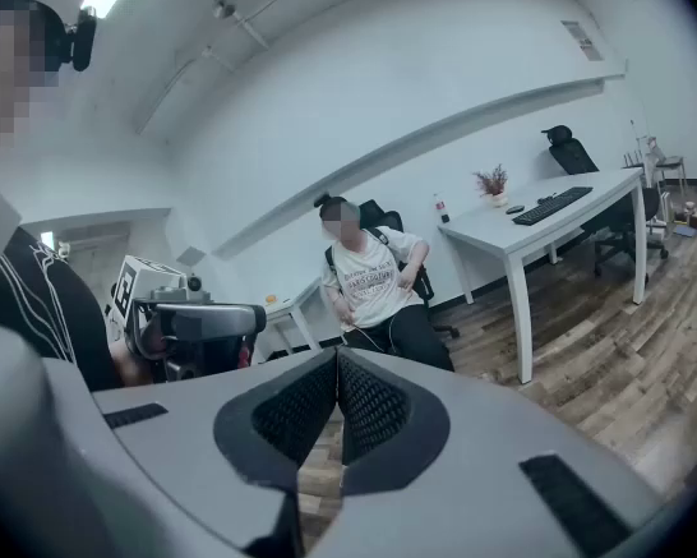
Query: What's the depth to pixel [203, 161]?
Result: Close to 4.7 feet.
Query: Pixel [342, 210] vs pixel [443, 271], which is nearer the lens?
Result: Pixel [342, 210], I think.
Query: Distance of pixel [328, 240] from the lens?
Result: Maybe 5.2 feet.
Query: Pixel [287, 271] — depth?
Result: It's roughly 5.7 feet from the lens.
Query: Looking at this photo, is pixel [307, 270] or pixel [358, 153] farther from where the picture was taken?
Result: That's pixel [307, 270].
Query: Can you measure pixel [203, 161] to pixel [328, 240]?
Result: Around 5.0 feet, point to point.
